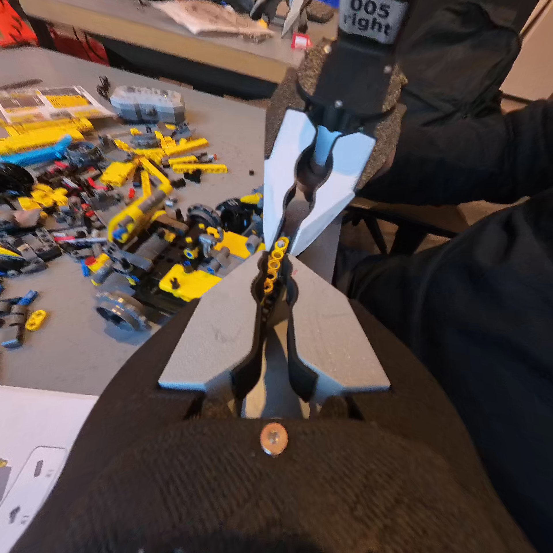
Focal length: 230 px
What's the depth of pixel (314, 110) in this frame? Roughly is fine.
Around 0.17 m
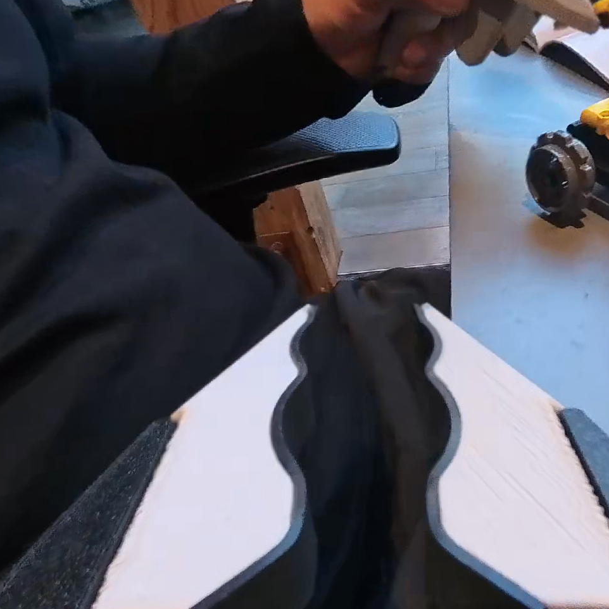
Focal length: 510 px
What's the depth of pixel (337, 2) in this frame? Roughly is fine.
Around 0.32 m
